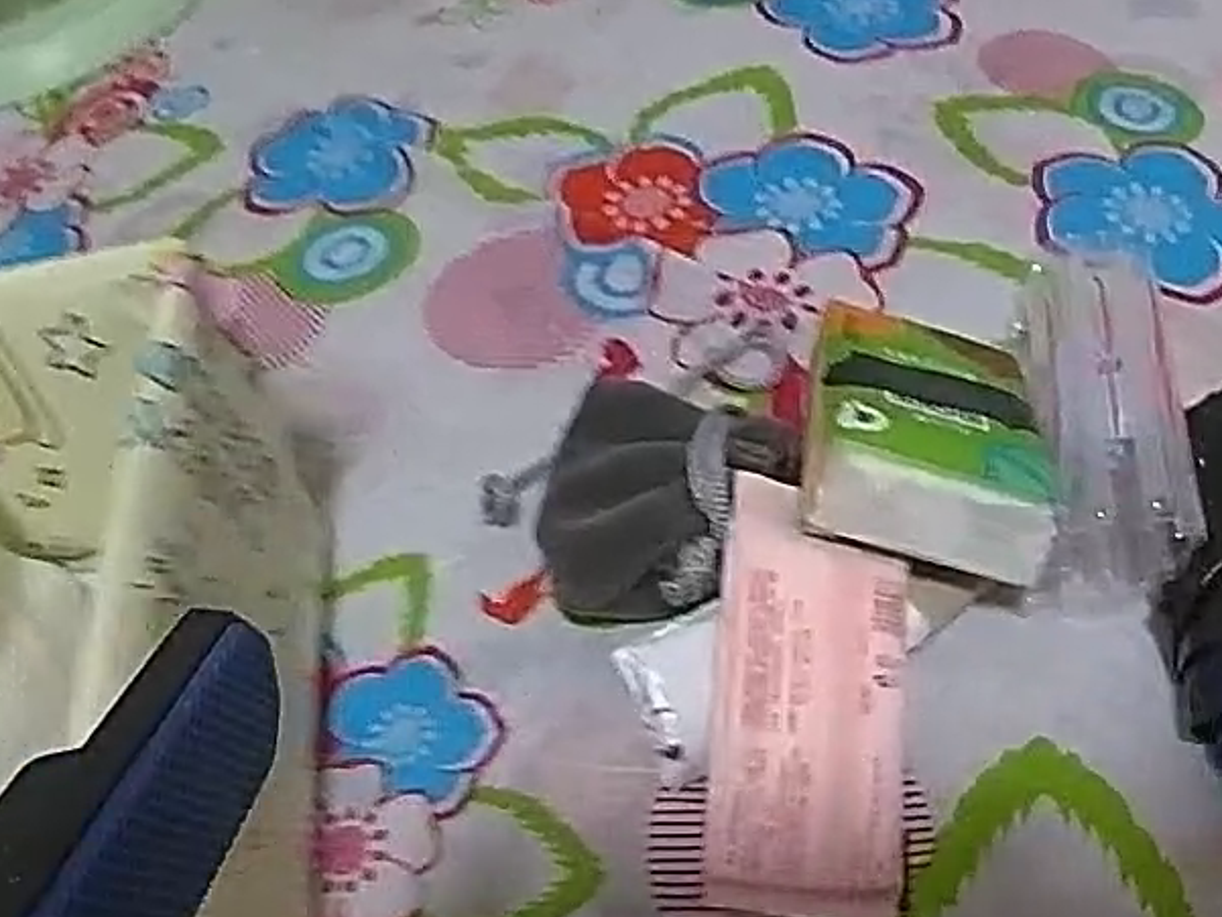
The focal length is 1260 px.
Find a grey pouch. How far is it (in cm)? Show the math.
Position in the image: (633, 507)
Opposite edges: (630, 621), (693, 403)
Size in the image = √((693 - 630)² + (621 - 403)²) = 227 px
True size ≈ 5.1 cm
Distance from the camera = focal length · true size / size in the image = 1260 · 5.1 / 227 = 28.3 cm
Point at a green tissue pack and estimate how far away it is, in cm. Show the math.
Position in the image: (918, 446)
Opposite edges: (809, 412), (1055, 477)
Size in the image = √((1055 - 809)² + (477 - 412)²) = 254 px
True size ≈ 5.3 cm
Distance from the camera = focal length · true size / size in the image = 1260 · 5.3 / 254 = 26.3 cm
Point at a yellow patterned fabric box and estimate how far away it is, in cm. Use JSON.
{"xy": [165, 405], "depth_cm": 20.5}
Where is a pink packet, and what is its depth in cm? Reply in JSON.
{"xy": [806, 730], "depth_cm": 23.1}
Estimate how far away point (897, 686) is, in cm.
24.2
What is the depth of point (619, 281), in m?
0.377
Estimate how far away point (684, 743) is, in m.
0.238
